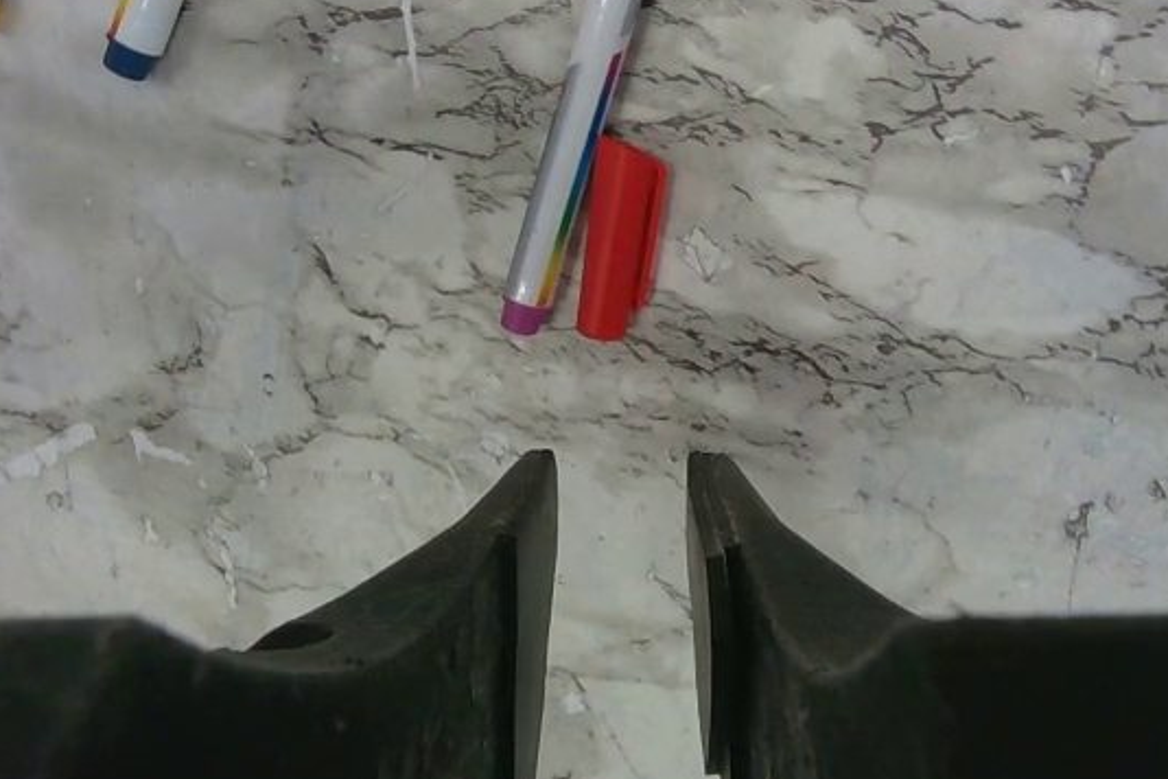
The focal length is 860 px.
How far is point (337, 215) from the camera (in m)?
0.197
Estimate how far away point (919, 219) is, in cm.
17.3
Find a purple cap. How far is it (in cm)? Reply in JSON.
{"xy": [519, 318], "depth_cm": 18.6}
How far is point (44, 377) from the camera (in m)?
0.227
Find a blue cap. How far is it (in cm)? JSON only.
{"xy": [125, 62], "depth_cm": 18.7}
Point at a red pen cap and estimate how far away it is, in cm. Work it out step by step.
Pixel: (626, 182)
Opposite edges: (614, 339), (632, 148)
Size in the image = √((632 - 614)² + (339 - 148)²) = 192 px
True size ≈ 4.0 cm
Distance from the camera = focal length · true size / size in the image = 860 · 4.0 / 192 = 17.9 cm
